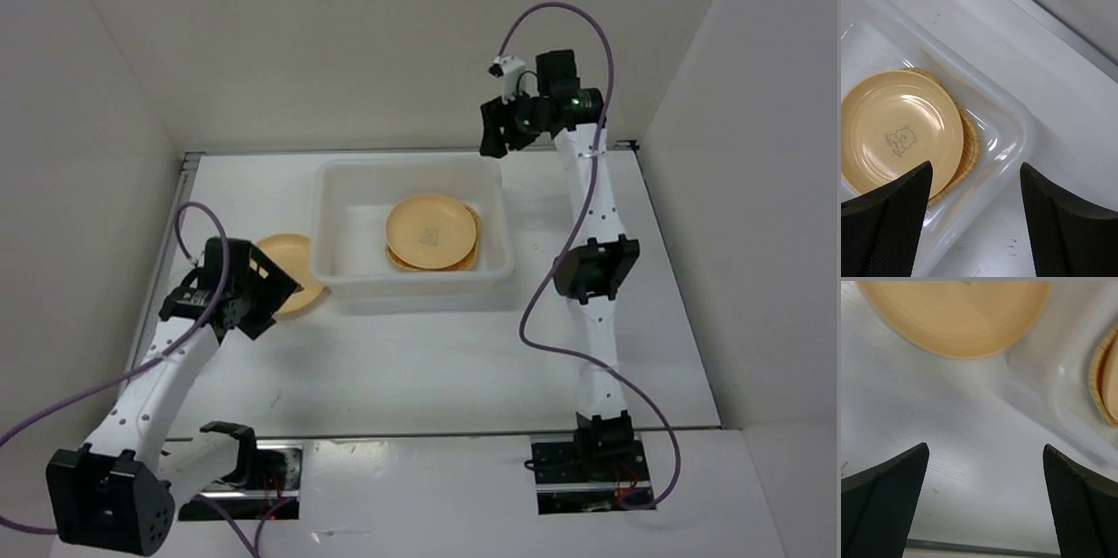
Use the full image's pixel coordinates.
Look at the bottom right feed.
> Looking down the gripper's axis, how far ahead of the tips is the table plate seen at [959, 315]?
15.4 cm
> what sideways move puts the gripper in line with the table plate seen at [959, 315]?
3.1 cm left
